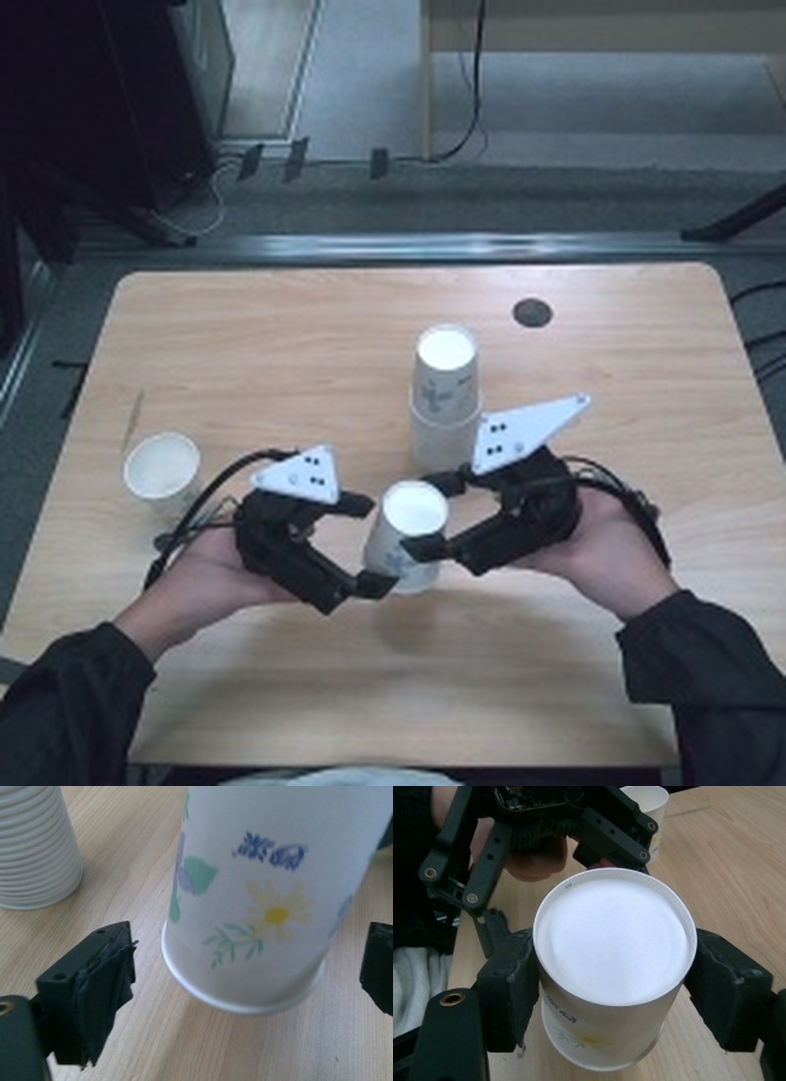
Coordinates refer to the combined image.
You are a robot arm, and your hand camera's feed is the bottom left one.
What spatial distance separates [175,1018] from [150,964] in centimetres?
4.1

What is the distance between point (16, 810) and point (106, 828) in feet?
0.378

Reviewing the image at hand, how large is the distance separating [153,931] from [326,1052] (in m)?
0.149

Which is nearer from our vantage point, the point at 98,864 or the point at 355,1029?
the point at 355,1029

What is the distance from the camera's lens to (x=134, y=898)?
0.224m

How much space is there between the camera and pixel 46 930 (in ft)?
0.658

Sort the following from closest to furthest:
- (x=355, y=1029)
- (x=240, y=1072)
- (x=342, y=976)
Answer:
(x=240, y=1072)
(x=355, y=1029)
(x=342, y=976)

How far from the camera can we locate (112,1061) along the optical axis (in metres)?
0.163

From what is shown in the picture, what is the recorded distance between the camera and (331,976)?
8.31 inches

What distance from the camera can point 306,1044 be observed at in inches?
7.13

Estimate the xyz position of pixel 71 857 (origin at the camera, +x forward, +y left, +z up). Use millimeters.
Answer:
(204, 88, 54)

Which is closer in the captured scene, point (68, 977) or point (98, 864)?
point (68, 977)

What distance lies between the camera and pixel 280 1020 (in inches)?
7.38

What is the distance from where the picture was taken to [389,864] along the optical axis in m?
0.297

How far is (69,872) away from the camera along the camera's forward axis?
207mm

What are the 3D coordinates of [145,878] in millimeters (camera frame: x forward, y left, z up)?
(236, 42, 46)

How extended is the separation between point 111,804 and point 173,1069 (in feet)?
0.809
